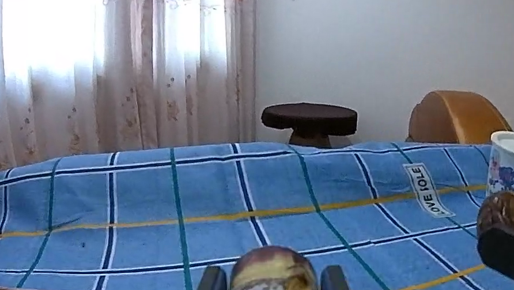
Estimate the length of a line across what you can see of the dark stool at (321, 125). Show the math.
Physical size: about 59.1 cm
Edges: (261, 120), (356, 129)
Apparent size = sqrt((356 - 261)^2 + (129 - 120)^2) = 95 px
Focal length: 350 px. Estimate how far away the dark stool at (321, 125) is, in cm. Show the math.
Depth = focal length * physical size / apparent size = 350 * 59.1 / 95 = 217.7 cm
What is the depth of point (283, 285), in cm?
10.5
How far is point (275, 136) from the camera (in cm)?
262.6
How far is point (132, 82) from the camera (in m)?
1.304
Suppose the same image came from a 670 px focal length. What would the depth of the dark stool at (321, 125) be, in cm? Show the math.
Depth = focal length * physical size / apparent size = 670 * 59.1 / 95 = 416.8 cm
